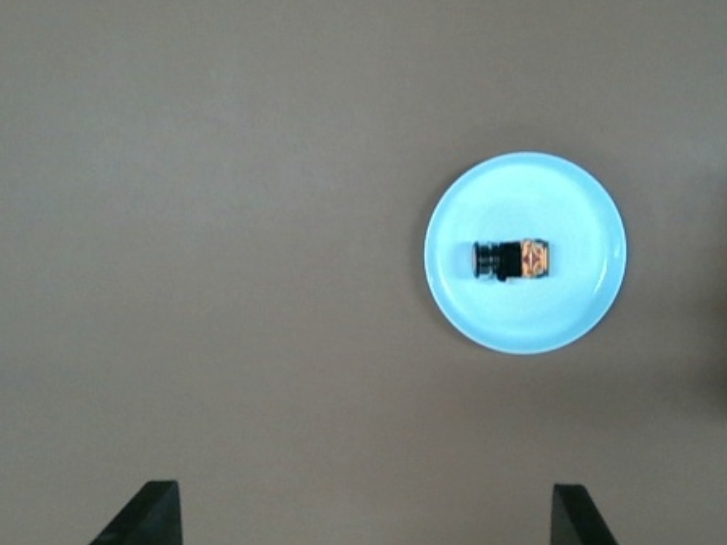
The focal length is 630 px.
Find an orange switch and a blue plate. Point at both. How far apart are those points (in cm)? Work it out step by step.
Orange switch: at (516, 261), depth ≈ 57.0 cm
Blue plate: at (531, 192), depth ≈ 59.0 cm
Offset in the image plane ≈ 6.7 cm
Depth offset = 59.0 - 57.0 = 2.0 cm
Straight-line distance = sqrt(offset in the image plane^2 + depth offset^2) = sqrt(6.7^2 + 2.0^2) = 7.0 cm
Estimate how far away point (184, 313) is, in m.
0.61
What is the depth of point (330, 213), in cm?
59.9
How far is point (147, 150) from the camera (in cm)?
59.7
